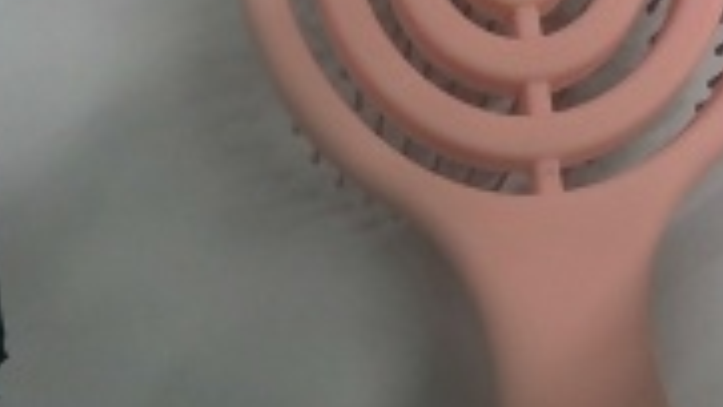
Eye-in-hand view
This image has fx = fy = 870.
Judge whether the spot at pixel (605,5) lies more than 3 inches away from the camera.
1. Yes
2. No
1. Yes
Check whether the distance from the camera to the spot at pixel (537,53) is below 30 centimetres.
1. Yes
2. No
1. Yes
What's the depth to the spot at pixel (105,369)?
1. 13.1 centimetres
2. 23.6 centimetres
1. 13.1 centimetres
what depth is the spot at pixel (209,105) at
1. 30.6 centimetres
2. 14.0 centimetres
2. 14.0 centimetres
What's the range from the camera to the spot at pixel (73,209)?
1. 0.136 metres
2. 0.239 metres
1. 0.136 metres
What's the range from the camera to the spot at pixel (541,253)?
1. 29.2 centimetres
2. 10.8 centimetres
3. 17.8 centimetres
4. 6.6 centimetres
2. 10.8 centimetres
